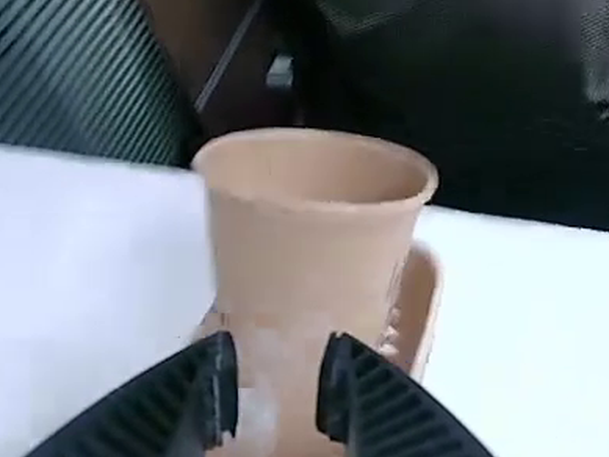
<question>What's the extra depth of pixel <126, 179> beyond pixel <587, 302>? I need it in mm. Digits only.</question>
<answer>107</answer>
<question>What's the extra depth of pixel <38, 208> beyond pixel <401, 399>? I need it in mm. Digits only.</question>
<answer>387</answer>
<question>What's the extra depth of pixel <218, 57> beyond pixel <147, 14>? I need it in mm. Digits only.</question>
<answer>187</answer>
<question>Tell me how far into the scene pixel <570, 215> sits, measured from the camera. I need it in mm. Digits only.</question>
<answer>730</answer>
